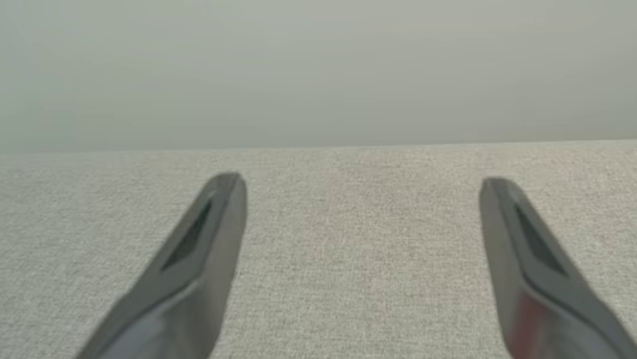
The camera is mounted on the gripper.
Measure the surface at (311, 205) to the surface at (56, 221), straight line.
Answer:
About 18.1 cm
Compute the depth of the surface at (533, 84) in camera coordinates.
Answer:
About 63.9 cm
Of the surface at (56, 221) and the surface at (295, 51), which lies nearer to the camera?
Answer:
The surface at (56, 221)
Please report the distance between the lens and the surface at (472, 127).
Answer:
About 68.5 cm
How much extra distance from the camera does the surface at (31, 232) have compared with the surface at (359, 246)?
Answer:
About 5.5 cm
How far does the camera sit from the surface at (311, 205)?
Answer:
About 41.0 cm
